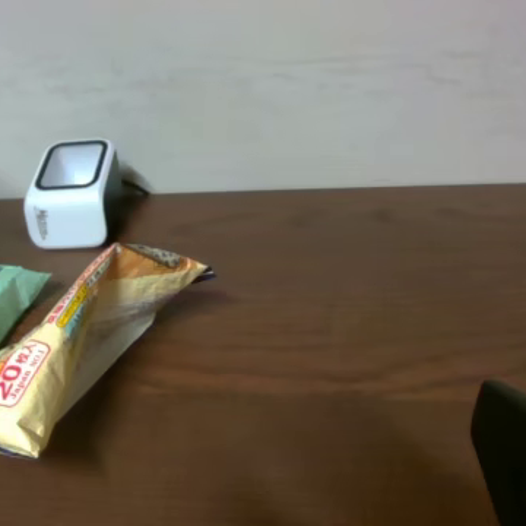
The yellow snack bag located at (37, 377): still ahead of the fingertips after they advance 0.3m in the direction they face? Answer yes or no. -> No.
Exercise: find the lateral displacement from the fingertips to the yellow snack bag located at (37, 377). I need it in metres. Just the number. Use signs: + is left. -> 0.098
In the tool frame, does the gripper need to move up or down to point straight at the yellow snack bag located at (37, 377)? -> down
